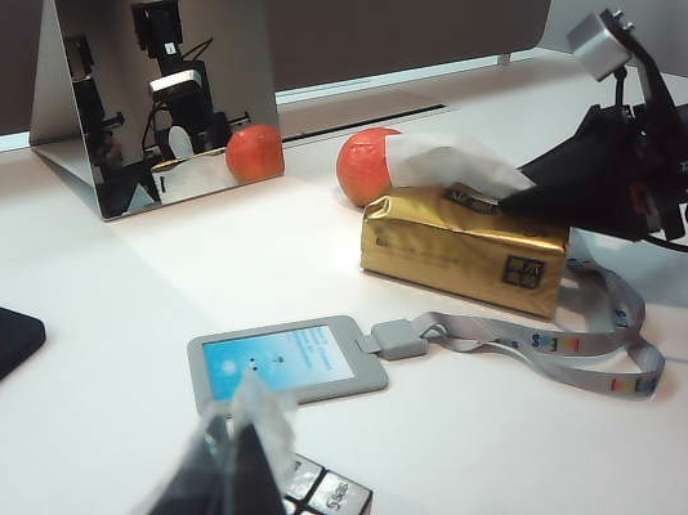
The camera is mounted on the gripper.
Along the approach direction, how far is the orange ball near (362, 174) past the fingertips? Answer in centimeters. -> 39.7 cm
Operator check: the orange ball near (362, 174) left or right of TCP? -> right
